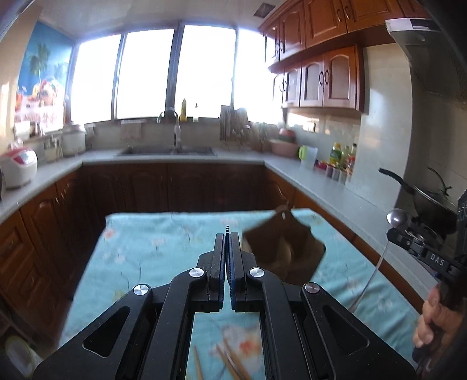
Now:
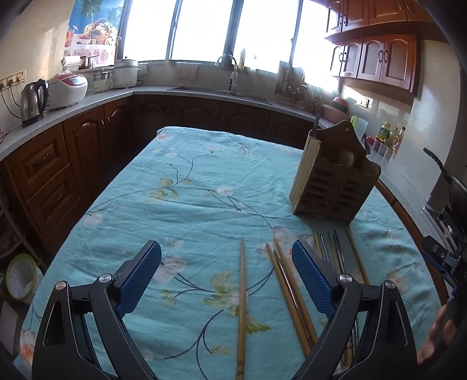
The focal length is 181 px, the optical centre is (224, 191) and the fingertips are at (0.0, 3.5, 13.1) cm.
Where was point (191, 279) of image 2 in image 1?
out of view
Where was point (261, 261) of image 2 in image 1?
[214, 362]
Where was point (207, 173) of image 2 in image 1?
[155, 278]
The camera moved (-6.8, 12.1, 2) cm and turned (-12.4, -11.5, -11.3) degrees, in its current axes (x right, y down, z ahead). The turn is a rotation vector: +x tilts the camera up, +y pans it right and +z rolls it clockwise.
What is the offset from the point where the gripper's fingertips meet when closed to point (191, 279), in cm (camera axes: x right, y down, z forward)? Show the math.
In image 1: out of view, so can't triangulate
Depth ≈ 18.5 cm
Right of the camera ≈ -3.8 cm
Down from the camera ≈ 9.9 cm
From the fingertips = (right, down, depth) - fingertips = (-3.8, 9.9, 18.5) - (0.0, 3.5, 13.1) = (-3.8, 6.4, 5.4) cm
Between the fingers? no
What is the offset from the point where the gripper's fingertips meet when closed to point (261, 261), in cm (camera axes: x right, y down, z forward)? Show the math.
In image 1: (214, 362)
Lens distortion: too large to triangulate
Depth ≈ 22.0 cm
Right of the camera ≈ 4.8 cm
Down from the camera ≈ 9.0 cm
From the fingertips = (right, down, depth) - fingertips = (4.8, 9.0, 22.0) - (0.0, 3.5, 13.1) = (4.8, 5.5, 8.9) cm
Between the fingers? no
